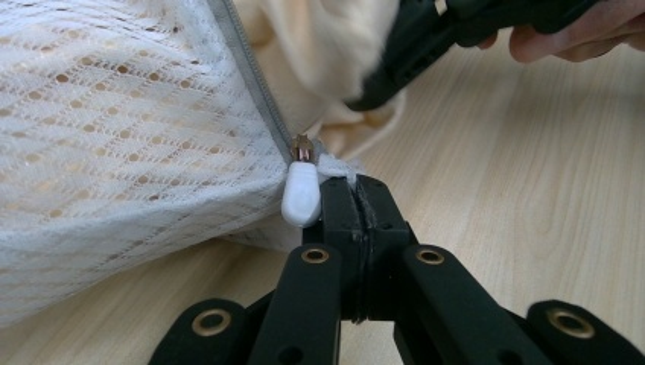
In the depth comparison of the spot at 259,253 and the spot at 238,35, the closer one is the spot at 238,35.
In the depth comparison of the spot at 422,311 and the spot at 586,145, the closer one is the spot at 422,311.
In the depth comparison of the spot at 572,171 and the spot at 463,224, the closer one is the spot at 463,224.
